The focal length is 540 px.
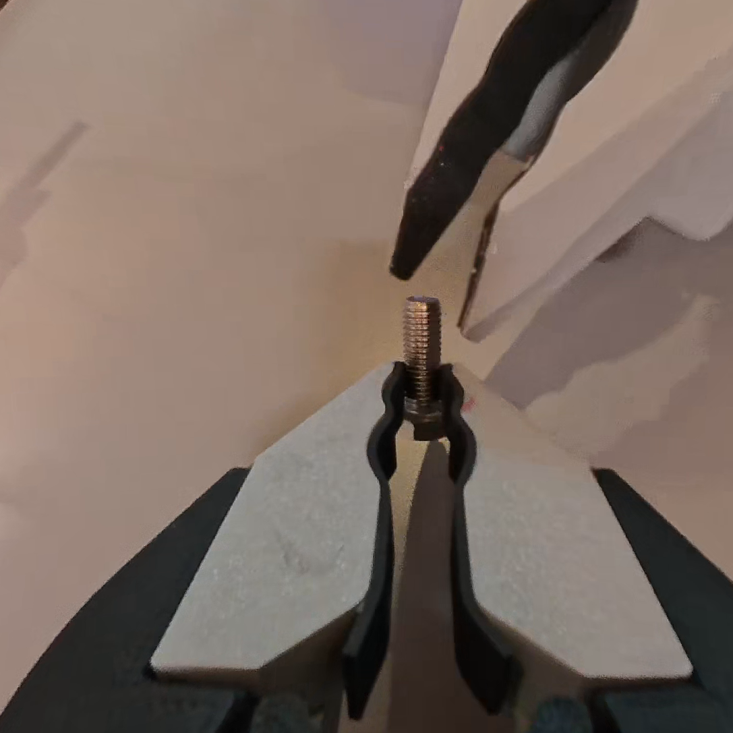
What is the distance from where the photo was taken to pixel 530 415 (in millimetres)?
169

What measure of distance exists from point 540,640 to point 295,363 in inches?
5.93

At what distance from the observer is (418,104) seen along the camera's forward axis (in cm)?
24.4

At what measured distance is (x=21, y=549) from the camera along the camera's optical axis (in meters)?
0.198

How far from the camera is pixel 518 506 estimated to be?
3.30 inches

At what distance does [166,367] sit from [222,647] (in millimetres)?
164

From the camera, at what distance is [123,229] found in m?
0.256

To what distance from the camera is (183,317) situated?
0.226 m

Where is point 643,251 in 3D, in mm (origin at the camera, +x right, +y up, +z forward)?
(98, 39, 183)

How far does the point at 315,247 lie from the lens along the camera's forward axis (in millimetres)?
224

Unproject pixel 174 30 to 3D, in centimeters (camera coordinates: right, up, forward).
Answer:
(-9.5, 17.0, 31.2)

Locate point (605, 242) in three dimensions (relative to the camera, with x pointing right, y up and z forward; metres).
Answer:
(0.046, 0.023, 0.102)

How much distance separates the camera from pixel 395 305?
0.201m

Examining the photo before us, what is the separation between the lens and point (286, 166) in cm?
24.7
